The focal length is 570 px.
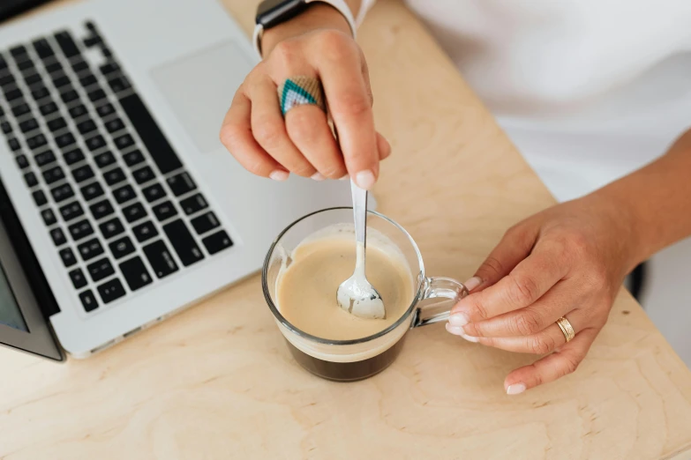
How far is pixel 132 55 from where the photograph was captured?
729 mm

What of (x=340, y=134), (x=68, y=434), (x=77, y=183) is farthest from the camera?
(x=77, y=183)

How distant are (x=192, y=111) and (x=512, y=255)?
40 centimetres

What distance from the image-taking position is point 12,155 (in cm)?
67

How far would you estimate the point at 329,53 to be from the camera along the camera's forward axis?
1.50 feet

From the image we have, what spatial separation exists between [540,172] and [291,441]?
0.56 meters

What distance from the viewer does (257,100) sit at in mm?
473

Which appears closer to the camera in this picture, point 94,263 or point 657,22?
point 94,263

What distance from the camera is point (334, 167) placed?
0.44m

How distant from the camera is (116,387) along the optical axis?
528 mm

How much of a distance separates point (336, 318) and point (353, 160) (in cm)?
15

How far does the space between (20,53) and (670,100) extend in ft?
2.80

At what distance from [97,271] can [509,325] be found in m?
0.40

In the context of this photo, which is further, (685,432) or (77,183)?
(77,183)

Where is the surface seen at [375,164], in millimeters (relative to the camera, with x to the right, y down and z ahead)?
(22, -49, 426)

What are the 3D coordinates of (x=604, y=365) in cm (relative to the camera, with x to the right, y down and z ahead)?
(24, 12, 52)

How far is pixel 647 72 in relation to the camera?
749mm

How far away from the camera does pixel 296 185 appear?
627 millimetres

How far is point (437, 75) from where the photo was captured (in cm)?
71

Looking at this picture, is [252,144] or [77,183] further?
[77,183]

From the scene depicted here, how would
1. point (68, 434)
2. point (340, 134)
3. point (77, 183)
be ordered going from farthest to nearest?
1. point (77, 183)
2. point (68, 434)
3. point (340, 134)

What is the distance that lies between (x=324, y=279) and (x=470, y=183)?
0.21 metres

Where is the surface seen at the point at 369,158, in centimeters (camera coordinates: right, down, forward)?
(2, -5, 42)
